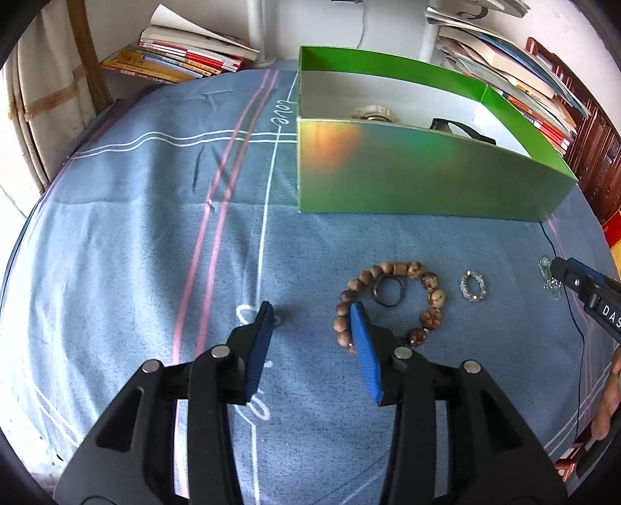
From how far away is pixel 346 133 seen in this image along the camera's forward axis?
0.355 feet

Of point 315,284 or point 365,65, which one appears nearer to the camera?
point 315,284

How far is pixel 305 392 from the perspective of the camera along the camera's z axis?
4.20 inches

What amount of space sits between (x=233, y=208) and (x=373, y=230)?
0.102m

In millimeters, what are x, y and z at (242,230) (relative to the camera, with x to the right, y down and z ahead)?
(-46, -11, 157)

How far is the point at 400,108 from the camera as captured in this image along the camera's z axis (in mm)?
262

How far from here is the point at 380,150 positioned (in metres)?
0.117

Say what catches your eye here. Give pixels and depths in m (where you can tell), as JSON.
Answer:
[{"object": "wooden bead bracelet", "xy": [425, 282]}, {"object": "white lamp post", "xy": [260, 30]}, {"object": "green box", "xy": [406, 171], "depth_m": 0.130}, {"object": "dark ring", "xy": [390, 292]}, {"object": "small crystal ring", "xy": [474, 286]}]

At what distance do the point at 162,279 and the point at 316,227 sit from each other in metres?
0.110

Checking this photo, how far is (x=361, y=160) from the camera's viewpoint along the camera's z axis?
123mm

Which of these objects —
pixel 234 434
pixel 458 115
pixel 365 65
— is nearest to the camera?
pixel 234 434

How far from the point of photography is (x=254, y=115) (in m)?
0.240

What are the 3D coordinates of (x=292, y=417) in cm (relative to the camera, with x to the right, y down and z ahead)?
(-0.9, 8.7, 9.9)

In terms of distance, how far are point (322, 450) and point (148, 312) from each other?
130mm

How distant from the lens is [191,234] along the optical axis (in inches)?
6.06

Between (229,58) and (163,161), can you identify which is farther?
(229,58)

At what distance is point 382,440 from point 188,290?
0.142 metres

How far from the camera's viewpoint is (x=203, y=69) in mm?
303
